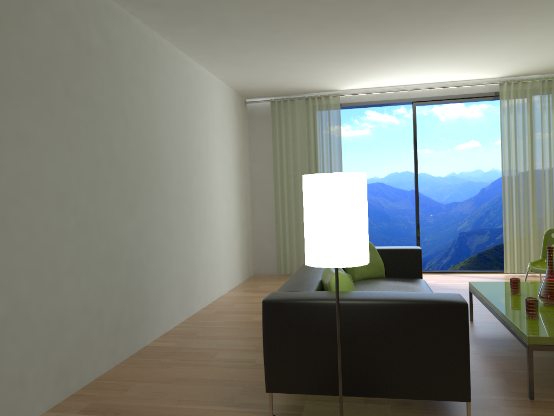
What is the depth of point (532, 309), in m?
2.95
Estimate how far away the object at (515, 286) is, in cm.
368.3
